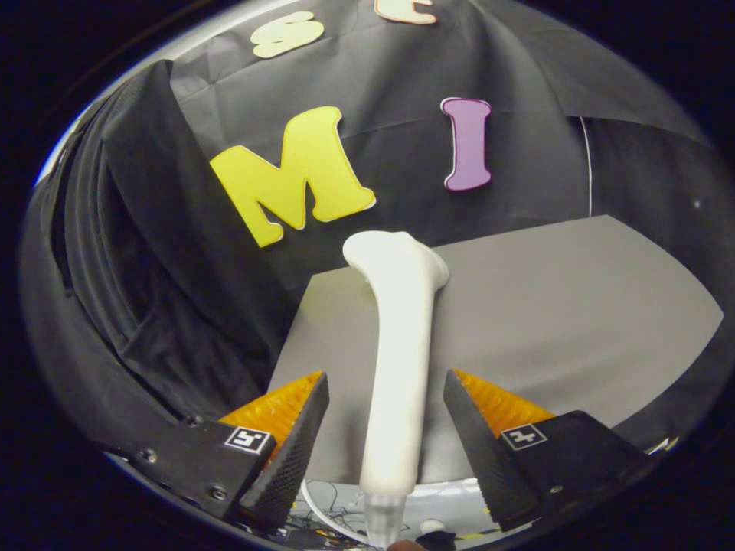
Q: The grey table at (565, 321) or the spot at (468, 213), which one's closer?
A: Looks like the grey table at (565, 321).
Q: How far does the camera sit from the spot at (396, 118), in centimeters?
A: The spot at (396, 118) sits about 47.4 cm away.
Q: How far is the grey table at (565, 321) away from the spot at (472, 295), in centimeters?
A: About 9.6 cm, straight-line.
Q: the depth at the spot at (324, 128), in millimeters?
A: 468 mm.
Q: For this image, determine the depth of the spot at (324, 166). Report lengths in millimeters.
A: About 519 mm.
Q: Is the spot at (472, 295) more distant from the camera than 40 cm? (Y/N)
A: N
